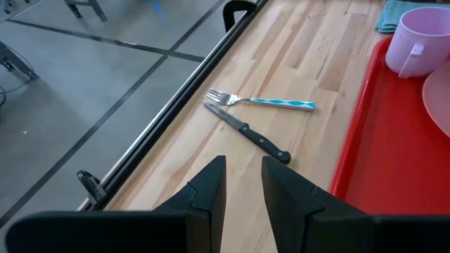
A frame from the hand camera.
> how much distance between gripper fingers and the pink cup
405 mm from the fingertips.
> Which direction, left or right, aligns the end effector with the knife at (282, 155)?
It's right for the knife.
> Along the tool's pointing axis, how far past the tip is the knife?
226 mm or so.
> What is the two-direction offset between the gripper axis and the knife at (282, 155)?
Move the gripper 77 mm to the right and 107 mm down.
